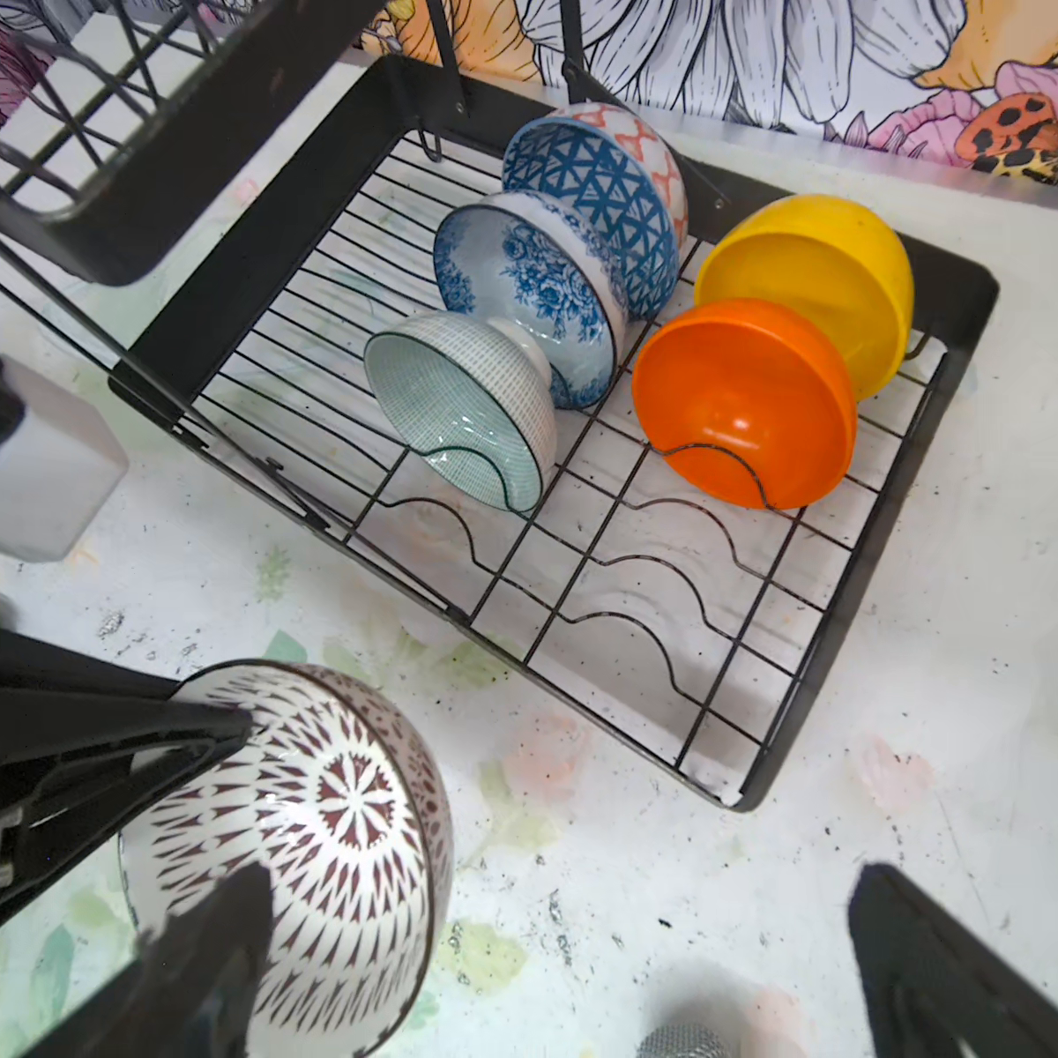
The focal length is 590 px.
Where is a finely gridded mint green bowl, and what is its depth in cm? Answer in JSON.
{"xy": [457, 413], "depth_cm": 34.8}
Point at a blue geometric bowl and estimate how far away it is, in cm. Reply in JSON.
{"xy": [604, 192], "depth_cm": 29.0}
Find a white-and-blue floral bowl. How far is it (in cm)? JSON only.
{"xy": [529, 274], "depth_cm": 35.7}
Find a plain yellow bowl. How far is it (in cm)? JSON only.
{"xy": [814, 265], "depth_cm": 29.0}
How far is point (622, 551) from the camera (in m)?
0.344
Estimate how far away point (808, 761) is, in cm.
30.4
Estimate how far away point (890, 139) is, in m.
0.429
